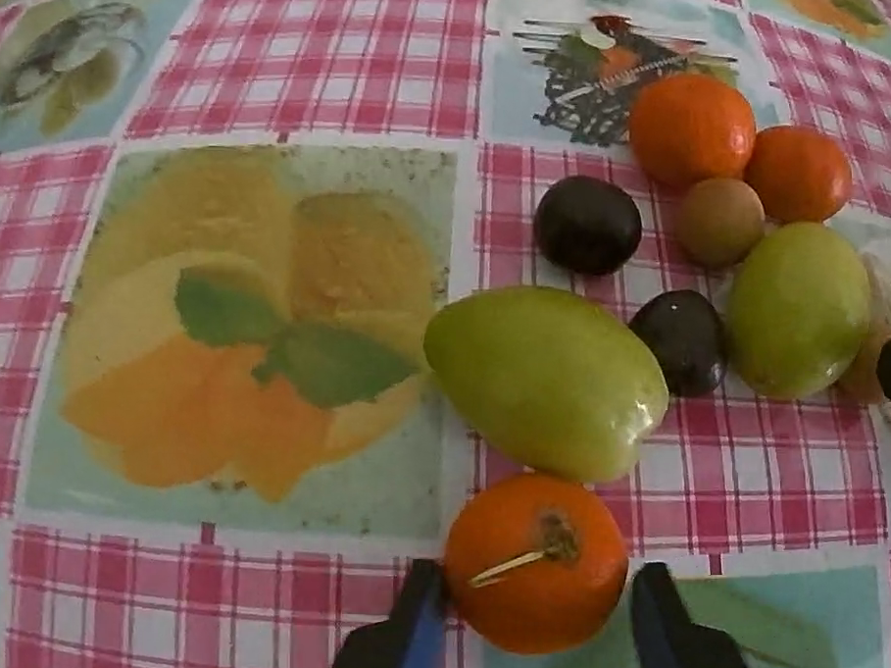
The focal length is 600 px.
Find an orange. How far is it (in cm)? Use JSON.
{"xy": [558, 596], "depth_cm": 10.7}
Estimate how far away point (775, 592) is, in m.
0.144
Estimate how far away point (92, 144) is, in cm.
15.0
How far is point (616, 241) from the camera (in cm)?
14.8
